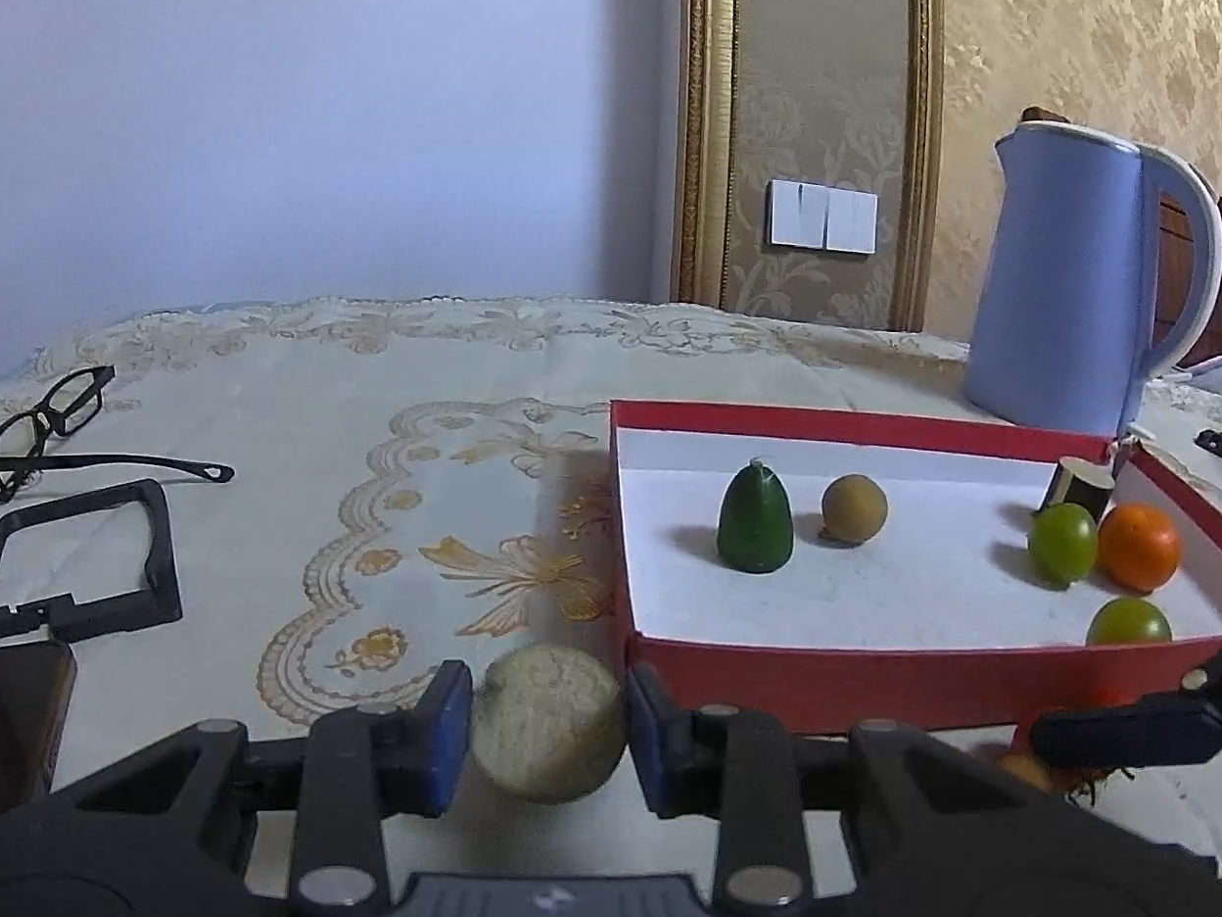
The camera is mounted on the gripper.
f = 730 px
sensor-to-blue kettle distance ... 17 inches
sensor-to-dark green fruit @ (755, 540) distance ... 11 inches
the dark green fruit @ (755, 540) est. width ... 1 inch
